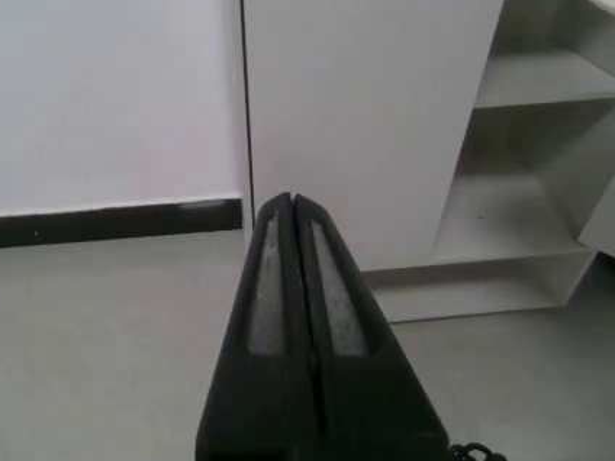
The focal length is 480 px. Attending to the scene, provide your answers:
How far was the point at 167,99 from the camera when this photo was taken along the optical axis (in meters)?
0.788

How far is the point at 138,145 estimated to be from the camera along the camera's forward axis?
0.829m

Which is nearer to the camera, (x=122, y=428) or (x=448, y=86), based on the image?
(x=448, y=86)

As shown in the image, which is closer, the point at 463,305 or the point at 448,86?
the point at 448,86

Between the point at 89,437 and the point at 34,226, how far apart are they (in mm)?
436

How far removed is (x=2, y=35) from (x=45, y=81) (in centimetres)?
8.9

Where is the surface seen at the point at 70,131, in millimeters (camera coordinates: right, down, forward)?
(-417, -175, 785)

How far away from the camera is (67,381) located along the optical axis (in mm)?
718

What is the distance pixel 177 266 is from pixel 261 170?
1.318ft

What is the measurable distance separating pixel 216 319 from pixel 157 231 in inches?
9.63

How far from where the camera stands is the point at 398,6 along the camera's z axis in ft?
1.592

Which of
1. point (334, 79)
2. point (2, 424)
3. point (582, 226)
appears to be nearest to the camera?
point (334, 79)

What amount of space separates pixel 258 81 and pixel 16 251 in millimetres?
692

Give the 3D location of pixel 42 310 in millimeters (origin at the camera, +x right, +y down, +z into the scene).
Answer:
(-481, 147, 803)

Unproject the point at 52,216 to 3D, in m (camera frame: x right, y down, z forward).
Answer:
(-0.497, -0.027, 0.867)

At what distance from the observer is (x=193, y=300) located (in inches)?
33.32

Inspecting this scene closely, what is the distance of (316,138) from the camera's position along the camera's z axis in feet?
1.848

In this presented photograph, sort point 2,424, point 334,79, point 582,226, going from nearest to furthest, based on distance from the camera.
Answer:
point 334,79 < point 2,424 < point 582,226

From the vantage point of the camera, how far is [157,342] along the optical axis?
30.81 inches

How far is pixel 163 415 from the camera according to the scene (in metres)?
0.697

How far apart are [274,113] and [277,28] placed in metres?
0.094

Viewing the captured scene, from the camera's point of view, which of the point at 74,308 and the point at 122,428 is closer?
the point at 122,428

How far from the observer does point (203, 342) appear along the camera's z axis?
79.1 cm
